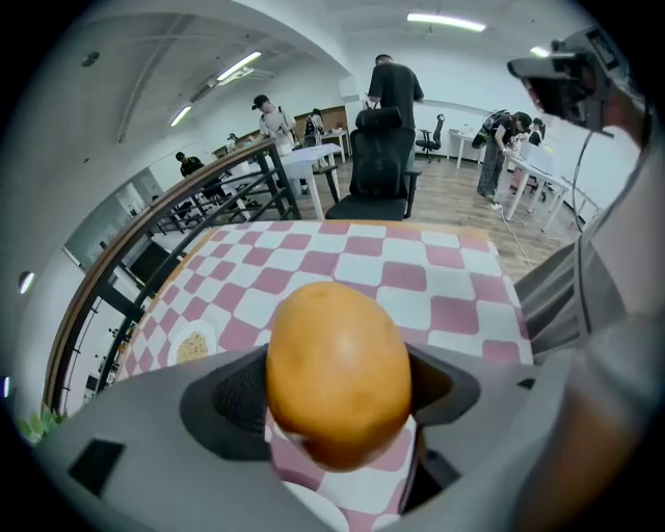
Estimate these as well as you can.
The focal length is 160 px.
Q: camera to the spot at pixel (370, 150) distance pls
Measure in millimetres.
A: 1031 mm.
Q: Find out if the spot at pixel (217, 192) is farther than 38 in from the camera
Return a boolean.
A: true
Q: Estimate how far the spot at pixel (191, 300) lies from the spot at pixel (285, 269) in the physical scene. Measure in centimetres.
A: I'd say 28.2 cm.
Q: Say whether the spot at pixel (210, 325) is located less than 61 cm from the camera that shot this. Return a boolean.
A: true
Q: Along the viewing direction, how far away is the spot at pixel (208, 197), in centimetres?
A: The camera is 195.0 cm from the spot at pixel (208, 197).
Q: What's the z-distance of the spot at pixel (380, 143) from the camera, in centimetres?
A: That's 98.1 cm.
